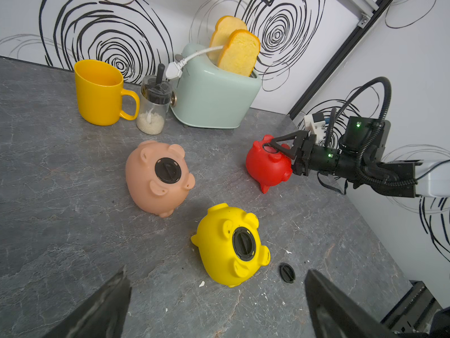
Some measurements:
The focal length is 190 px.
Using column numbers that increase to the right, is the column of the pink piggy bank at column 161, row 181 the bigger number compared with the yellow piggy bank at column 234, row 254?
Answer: no
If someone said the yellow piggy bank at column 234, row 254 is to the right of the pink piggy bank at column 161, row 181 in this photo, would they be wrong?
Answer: no
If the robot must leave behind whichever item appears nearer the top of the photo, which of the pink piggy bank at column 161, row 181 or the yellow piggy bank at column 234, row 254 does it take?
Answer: the yellow piggy bank
